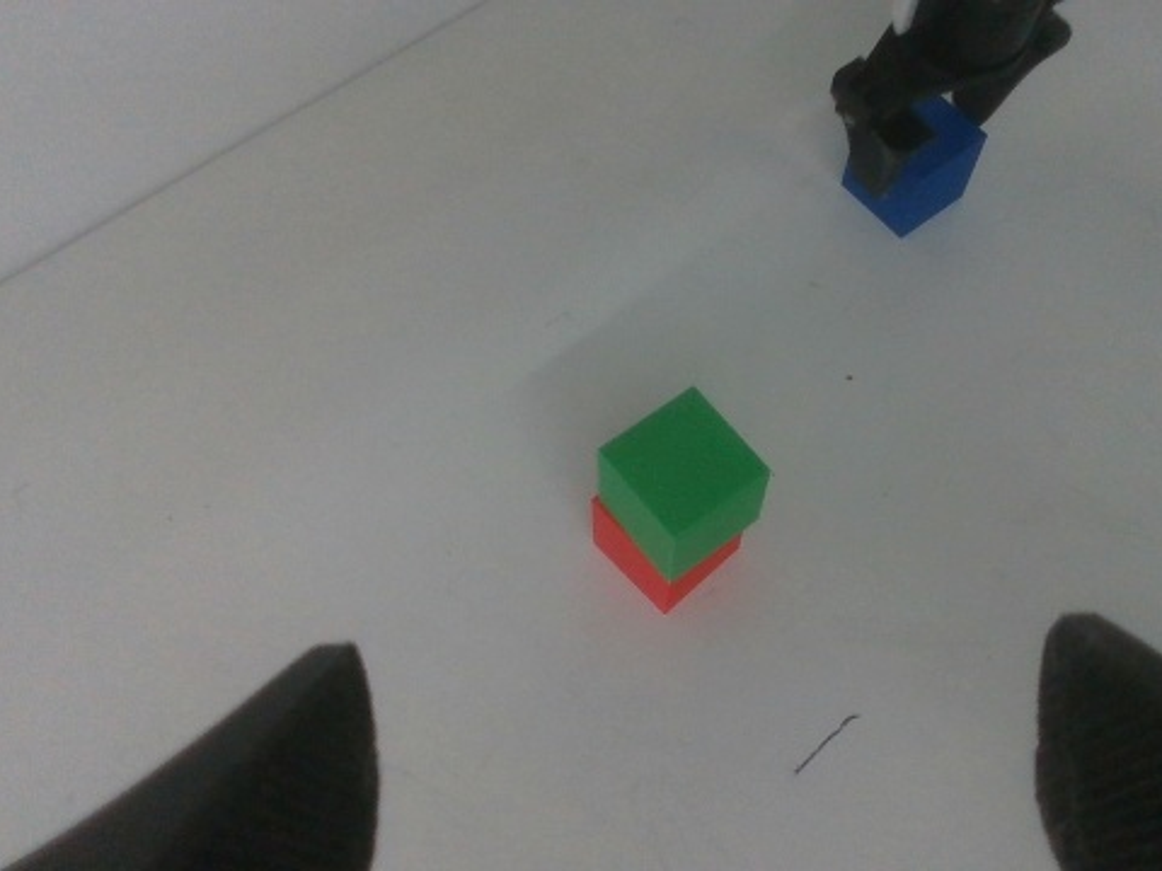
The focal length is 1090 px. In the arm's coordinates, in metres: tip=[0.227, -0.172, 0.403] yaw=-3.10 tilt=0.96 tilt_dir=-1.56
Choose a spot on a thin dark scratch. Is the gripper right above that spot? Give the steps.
Thin dark scratch: pixel (824, 743)
Where the gripper would land: below the image
Gap right in the image ≈ 0.066 m
Gap up in the image ≈ 0.109 m
Image right, in the arm's axes = (cos(yaw), sin(yaw)) = (cos(-3.10), sin(-3.10)) = (-0.999, -0.042)
Image up, in the arm's axes = (-sin(yaw), cos(yaw)) = (0.042, -0.999)
Move = gap right × image right + gap up × image up = 0.066 × (-0.999, -0.042) + 0.109 × (0.042, -0.999) = (-0.061, -0.112) m
Target = tip + move = (0.227, -0.172) + (-0.061, -0.112) = (0.166, -0.284) m
Length of the move = √((-0.061)² + (-0.112)²) = 0.128 m
Lined up (within 0.02 m)? 0.128 ≥ 0.02, so no
